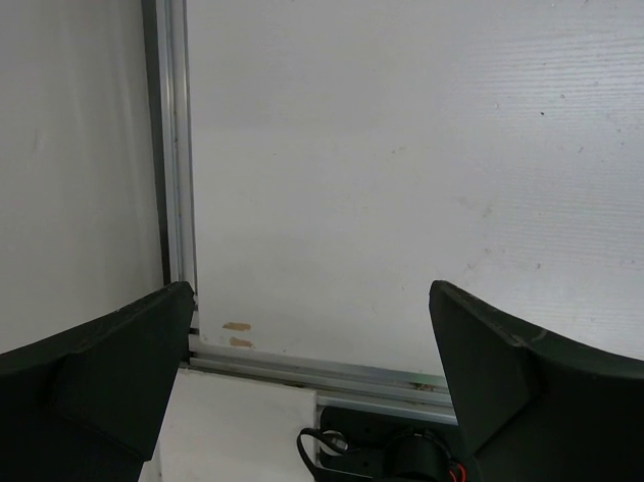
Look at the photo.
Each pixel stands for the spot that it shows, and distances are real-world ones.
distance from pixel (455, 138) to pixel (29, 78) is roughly 35.0 cm
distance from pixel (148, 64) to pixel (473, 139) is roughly 34.1 cm
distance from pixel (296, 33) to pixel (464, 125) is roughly 16.8 cm
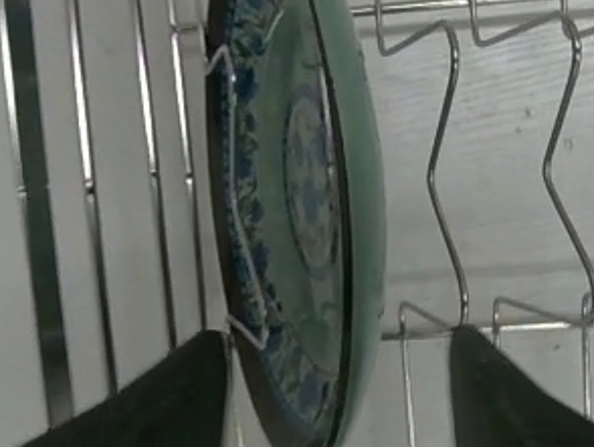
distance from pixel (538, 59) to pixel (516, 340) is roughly 10.2 cm
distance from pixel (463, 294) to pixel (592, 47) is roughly 9.9 cm
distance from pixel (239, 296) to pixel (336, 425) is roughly 9.8 cm
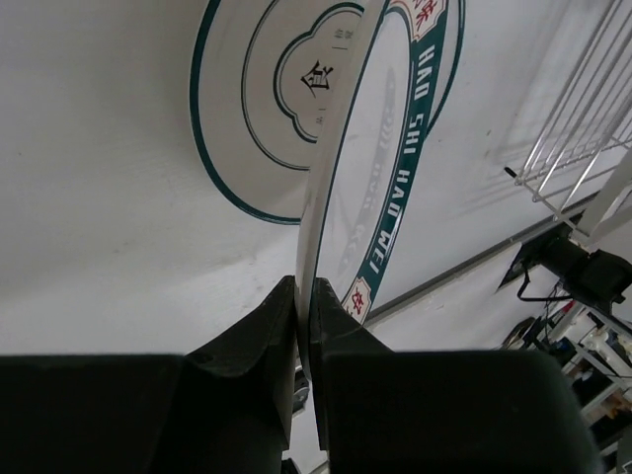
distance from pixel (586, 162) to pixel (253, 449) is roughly 66.2 cm
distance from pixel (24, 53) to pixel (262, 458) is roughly 16.5 cm
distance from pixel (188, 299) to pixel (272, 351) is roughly 21.2 cm
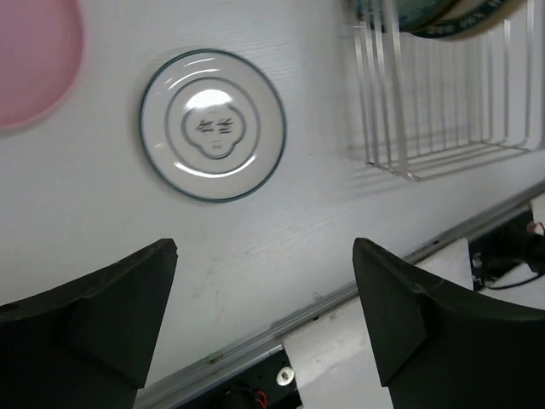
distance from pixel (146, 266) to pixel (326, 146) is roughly 40.3 cm
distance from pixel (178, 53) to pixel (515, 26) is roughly 62.8 cm
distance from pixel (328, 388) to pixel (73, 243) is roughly 44.0 cm
